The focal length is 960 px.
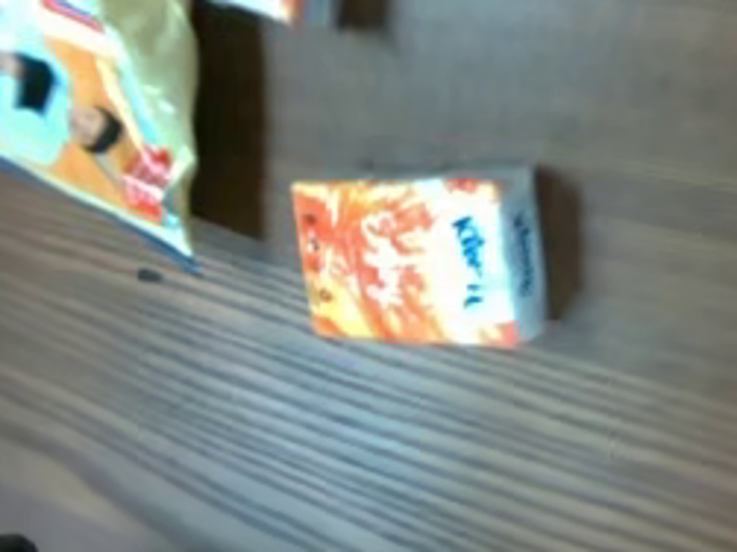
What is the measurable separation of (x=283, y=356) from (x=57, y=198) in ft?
0.404

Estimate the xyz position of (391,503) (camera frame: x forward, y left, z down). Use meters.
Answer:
(0.354, -0.010, 0.083)

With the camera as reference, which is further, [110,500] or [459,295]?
[110,500]

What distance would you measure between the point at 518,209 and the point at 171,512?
0.769ft

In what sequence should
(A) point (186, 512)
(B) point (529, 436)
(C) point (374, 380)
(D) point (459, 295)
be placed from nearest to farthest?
(D) point (459, 295) < (B) point (529, 436) < (C) point (374, 380) < (A) point (186, 512)

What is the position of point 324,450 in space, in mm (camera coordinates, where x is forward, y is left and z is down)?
(365, 15, 65)

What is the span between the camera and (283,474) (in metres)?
0.381

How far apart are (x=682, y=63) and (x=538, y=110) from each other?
0.046 metres

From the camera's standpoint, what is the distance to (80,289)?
16.47 inches

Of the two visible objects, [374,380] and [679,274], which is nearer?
[679,274]

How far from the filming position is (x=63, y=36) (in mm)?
353

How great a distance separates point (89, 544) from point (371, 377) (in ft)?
0.656

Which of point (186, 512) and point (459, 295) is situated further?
point (186, 512)

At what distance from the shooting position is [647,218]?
26.7 centimetres

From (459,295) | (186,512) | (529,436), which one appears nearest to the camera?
(459,295)

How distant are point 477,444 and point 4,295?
0.238 m

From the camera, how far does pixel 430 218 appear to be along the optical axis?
0.273m

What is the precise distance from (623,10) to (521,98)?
0.041m

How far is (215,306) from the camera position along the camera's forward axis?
37.6cm

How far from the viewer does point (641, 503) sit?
29.4cm

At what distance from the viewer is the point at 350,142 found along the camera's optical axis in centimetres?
31.9

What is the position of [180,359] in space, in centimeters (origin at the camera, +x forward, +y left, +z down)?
(39.7, 7.3, 3.3)

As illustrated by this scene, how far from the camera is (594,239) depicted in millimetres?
278
